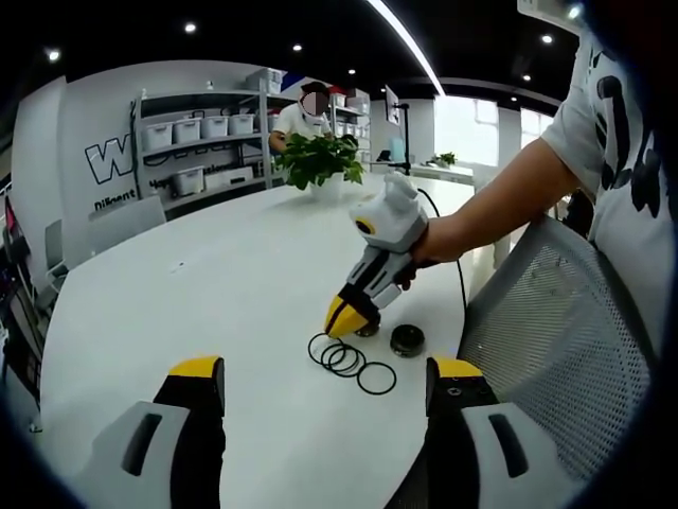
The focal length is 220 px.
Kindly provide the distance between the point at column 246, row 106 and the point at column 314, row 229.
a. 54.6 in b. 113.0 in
b. 113.0 in
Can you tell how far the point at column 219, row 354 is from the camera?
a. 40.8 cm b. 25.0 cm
b. 25.0 cm
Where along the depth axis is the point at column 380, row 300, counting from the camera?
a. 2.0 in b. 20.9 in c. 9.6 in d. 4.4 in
c. 9.6 in
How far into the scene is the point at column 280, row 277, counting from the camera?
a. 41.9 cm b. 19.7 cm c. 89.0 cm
a. 41.9 cm
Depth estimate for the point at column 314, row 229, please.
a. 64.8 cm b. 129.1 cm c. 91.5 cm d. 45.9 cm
a. 64.8 cm
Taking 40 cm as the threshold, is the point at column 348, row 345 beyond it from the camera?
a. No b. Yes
a. No
